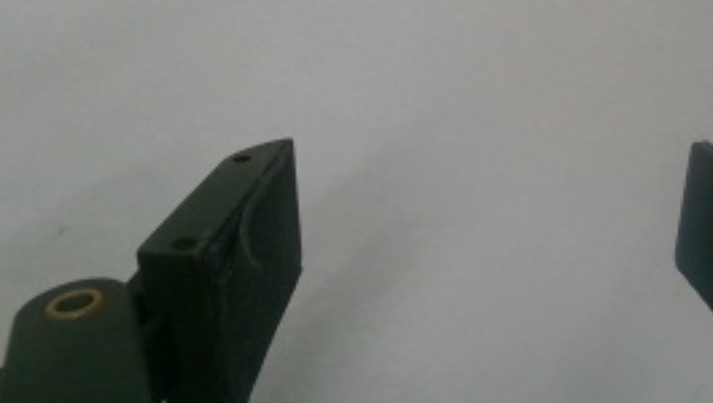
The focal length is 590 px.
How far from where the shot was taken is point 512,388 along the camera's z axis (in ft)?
0.500

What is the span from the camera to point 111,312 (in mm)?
68

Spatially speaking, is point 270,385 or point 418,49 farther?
point 418,49

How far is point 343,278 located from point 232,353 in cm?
8.2

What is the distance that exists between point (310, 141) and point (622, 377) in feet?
0.368

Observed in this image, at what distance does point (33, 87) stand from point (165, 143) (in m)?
0.035

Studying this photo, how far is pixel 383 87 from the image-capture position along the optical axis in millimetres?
185

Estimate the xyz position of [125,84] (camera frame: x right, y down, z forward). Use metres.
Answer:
(-0.062, -0.032, 0.165)

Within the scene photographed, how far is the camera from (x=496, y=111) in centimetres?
19.1

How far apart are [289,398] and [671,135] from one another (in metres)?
0.165

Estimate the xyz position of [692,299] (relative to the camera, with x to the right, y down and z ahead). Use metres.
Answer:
(0.108, 0.032, 0.177)

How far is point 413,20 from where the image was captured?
0.201m

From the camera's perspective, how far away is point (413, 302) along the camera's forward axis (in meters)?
0.157

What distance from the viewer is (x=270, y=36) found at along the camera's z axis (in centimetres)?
18.3

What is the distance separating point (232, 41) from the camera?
180mm

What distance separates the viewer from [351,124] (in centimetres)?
17.6

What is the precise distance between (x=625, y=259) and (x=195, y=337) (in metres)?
0.149

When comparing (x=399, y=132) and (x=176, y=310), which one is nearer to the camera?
(x=176, y=310)

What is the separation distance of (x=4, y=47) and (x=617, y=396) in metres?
0.190

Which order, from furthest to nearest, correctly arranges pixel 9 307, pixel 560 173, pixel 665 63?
pixel 665 63, pixel 560 173, pixel 9 307

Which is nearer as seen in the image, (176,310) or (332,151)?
(176,310)

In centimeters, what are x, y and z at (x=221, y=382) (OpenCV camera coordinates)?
(-1.6, 2.2, 7.4)

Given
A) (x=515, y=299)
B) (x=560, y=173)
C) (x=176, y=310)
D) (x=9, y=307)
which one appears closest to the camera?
(x=176, y=310)
